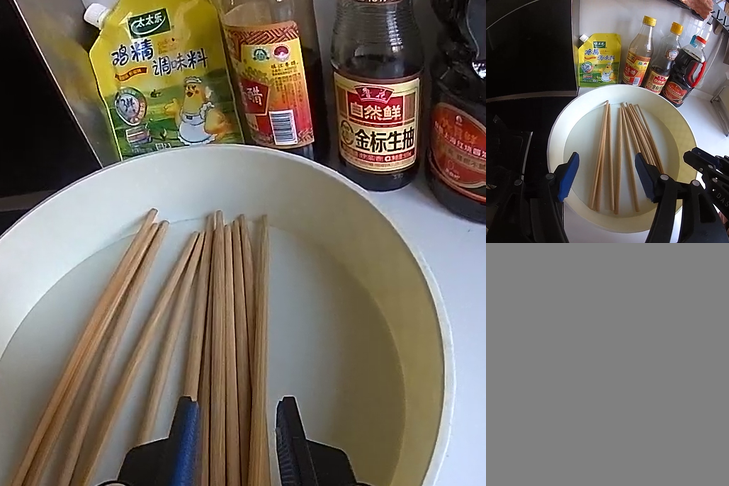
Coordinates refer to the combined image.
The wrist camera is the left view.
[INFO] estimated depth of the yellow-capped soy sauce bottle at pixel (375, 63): 260 mm
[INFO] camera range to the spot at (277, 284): 258 mm
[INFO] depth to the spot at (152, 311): 264 mm
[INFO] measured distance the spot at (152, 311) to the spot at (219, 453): 104 mm
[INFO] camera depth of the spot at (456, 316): 245 mm
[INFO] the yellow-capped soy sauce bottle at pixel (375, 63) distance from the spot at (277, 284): 158 mm
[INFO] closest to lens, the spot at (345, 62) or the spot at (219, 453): the spot at (219, 453)
